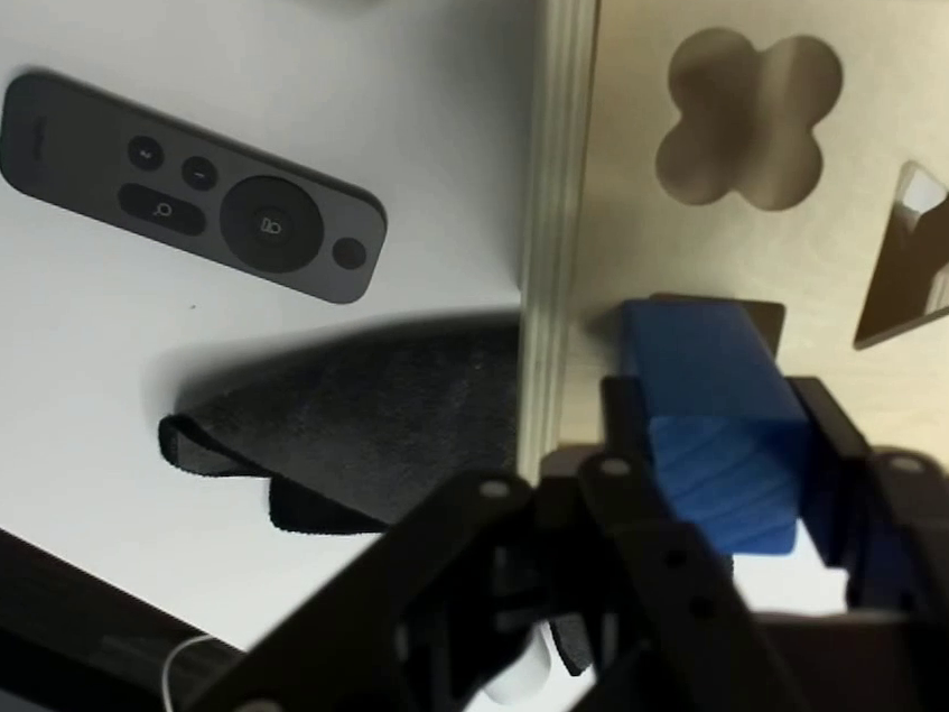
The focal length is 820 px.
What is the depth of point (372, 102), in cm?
30.4
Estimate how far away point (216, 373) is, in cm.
35.0
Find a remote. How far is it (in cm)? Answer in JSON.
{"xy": [74, 144], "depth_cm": 30.2}
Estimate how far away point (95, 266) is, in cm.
32.8
